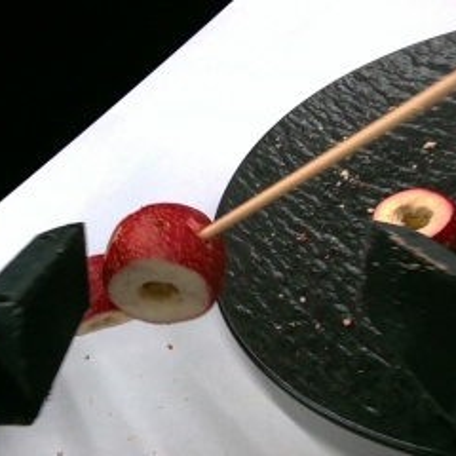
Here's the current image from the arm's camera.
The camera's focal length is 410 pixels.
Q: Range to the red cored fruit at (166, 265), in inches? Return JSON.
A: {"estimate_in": 4.1}
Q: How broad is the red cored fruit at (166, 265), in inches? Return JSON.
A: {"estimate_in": 1.2}
